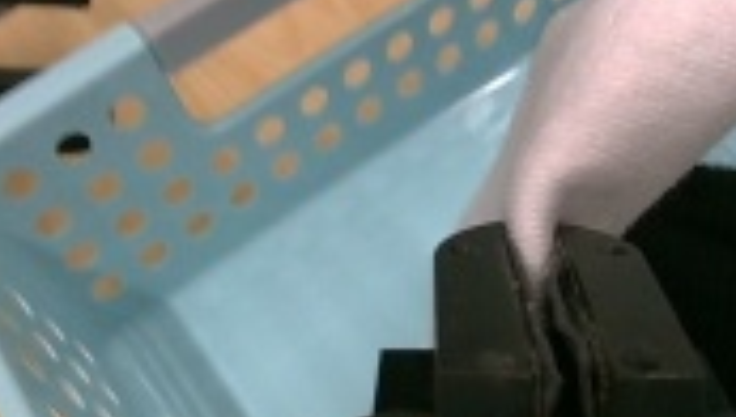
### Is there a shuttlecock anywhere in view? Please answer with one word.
No

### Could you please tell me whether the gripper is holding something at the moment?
Yes, the gripper has a piece of pale fabric pinched between its jaws.

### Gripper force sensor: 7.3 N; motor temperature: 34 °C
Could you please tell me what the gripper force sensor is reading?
The gripper force sensor is reading 7.3 N.

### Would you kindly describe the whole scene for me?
A dark gripper is pinching a pale pinkish-white piece of fabric above a light blue plastic basket. The basket has rows of round holes in its side, and a wood-coloured surface is visible beyond it.

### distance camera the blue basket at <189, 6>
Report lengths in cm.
Roughly 22.8 cm.

